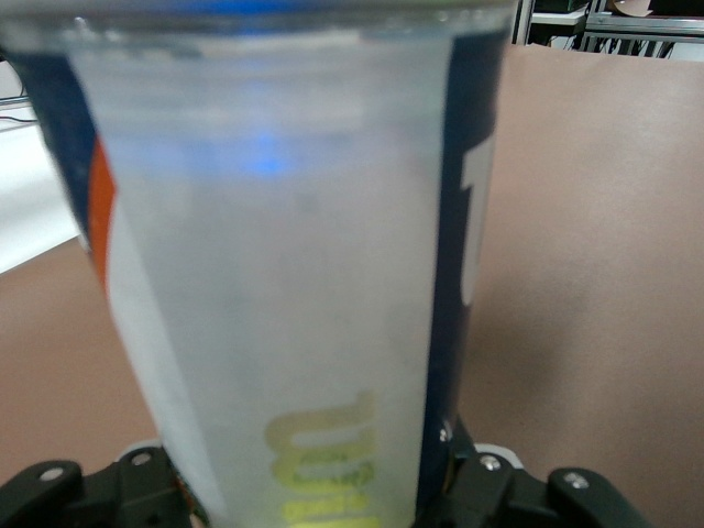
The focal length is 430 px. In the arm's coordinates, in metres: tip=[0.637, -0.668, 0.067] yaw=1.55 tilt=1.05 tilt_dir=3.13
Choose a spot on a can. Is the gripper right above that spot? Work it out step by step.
Can: pixel (276, 286)
Where the gripper would land: (339, 513)
Error right in the picture ≈ 0.002 m
Error up in the picture ≈ -0.045 m, after correcting for the viewing angle (in raw pixels, the point is above the landing spot)
Picture right, in the arm's axes = (cos(yaw), sin(yaw)) = (cos(1.55), sin(1.55)) = (0.021, 1.000)
Picture up, in the arm's axes = (-sin(yaw), cos(yaw)) = (-1.000, 0.021)
Move = error right × picture right + error up × picture up = 0.002 × (0.021, 1.000) + (-0.045) × (-1.000, 0.021) = (0.045, 0.001) m
Goal = tip + move = (0.637, -0.668) + (0.045, 0.001) = (0.682, -0.667) m
Length of the move = √(0.045² + 0.001²) = 0.045 m
Lined up (within 0.02 m)? 0.045 ≥ 0.02, so no
